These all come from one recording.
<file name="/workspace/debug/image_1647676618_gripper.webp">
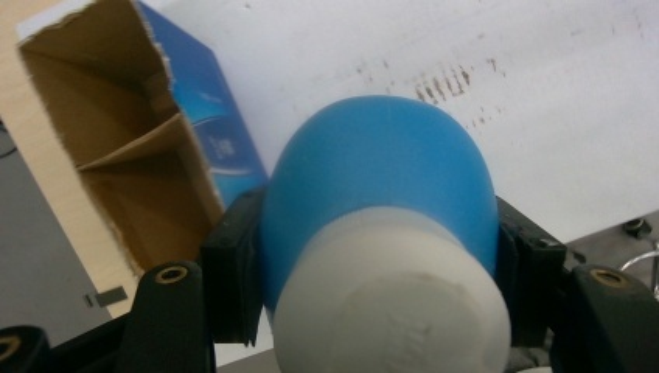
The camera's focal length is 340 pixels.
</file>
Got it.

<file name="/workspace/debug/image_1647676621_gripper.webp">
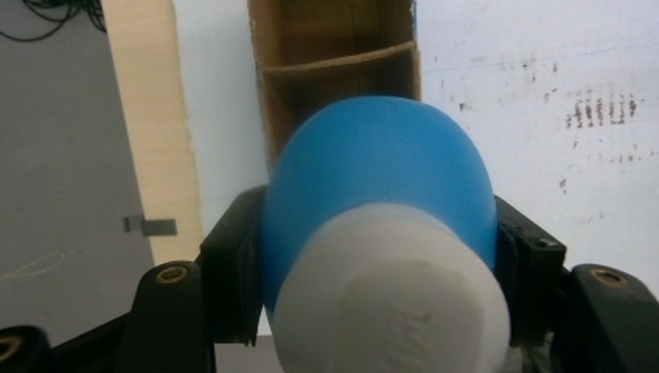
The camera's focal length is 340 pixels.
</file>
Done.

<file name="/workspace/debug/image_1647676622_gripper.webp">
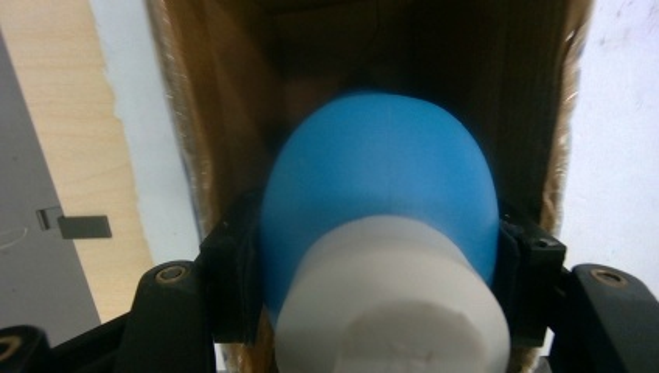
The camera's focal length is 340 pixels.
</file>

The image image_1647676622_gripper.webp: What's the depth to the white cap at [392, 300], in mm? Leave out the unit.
52
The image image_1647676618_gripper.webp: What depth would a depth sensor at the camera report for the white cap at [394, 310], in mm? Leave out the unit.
54
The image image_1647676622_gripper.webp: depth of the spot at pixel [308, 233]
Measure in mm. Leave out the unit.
77
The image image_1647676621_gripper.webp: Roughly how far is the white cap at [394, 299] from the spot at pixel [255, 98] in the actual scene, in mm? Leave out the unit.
354
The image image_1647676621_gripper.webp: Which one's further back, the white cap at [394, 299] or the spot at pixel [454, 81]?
spot at pixel [454, 81]
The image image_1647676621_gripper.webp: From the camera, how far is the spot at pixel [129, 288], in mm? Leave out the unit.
1066
